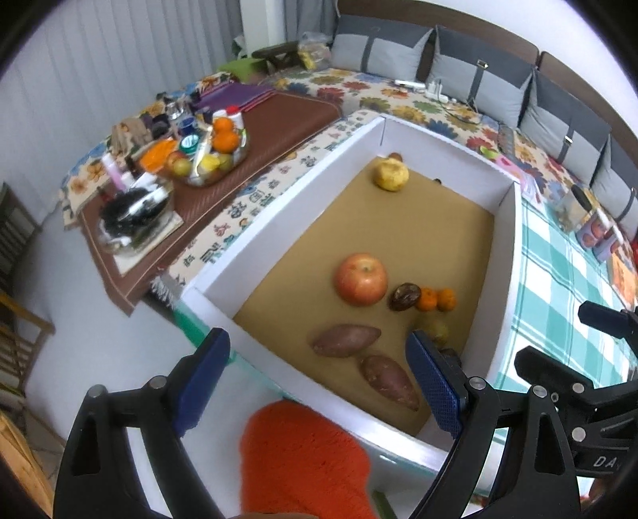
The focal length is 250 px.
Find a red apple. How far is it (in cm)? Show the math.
Position in the image: (359, 278)
Edge pixels: (333, 279), (387, 279)
Apparent size = 387 - 333 = 54 px
Real size ≈ 6.7 cm
Depth = focal length × real size / apparent size = 250 × 6.7 / 54 = 31.0 cm
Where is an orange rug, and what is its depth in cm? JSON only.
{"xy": [302, 464], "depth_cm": 19.2}
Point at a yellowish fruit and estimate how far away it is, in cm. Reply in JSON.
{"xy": [390, 175], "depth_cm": 40.1}
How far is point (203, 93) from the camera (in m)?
0.897
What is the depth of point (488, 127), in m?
0.810
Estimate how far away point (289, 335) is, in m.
0.308
